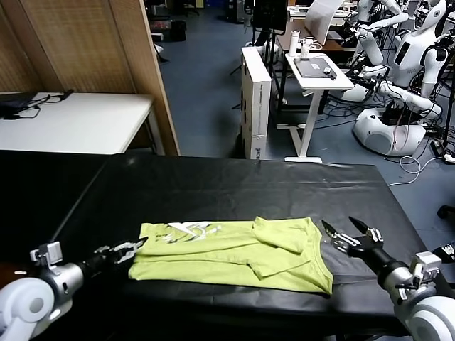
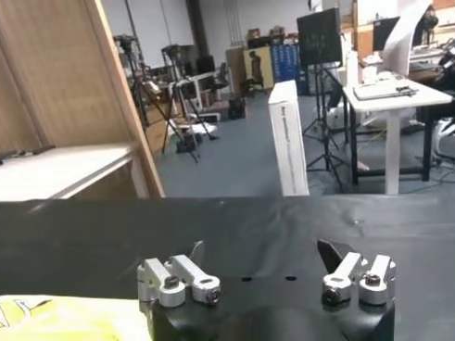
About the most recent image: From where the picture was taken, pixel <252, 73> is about 6.38 m away.
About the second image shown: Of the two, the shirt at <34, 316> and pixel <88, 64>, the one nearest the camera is the shirt at <34, 316>.
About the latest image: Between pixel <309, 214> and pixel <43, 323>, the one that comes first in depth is pixel <43, 323>.
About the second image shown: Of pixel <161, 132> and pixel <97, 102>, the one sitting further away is pixel <161, 132>.
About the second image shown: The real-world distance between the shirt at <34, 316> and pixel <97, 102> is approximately 1.48 m.
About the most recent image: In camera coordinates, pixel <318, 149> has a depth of 3.15 m.
